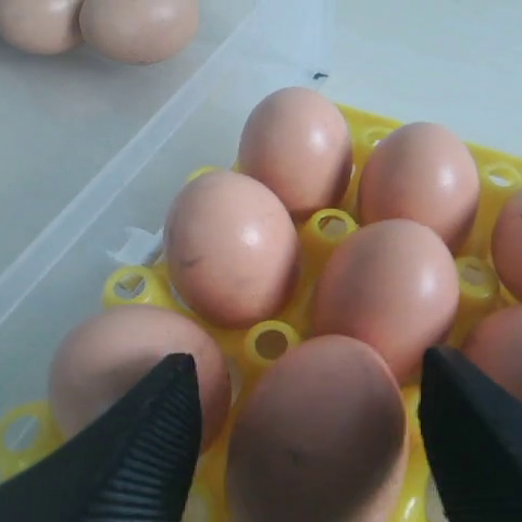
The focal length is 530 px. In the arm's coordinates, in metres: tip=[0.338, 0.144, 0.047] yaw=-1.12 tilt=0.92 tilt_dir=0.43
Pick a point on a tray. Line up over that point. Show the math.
Tray: at (271, 343)
Where the gripper would land: (308, 391)
Offset right in the image ≈ -0.010 m
Offset up in the image ≈ 0.021 m
Image right, in the arm's axes = (cos(yaw), sin(yaw)) = (cos(-1.12), sin(-1.12)) = (0.436, -0.900)
Image up, in the arm's axes = (-sin(yaw), cos(yaw)) = (0.900, 0.436)
Move = offset right × image right + offset up × image up = -0.010 × (0.436, -0.900) + 0.021 × (0.900, 0.436) = (0.015, 0.018) m
Goal = tip + move = (0.338, 0.144) + (0.015, 0.018) = (0.353, 0.162) m
Distance to move = √(0.015² + 0.018²) = 0.023 m
Lined up before the move (within 0.02 m)? 0.023 ≥ 0.02, so no
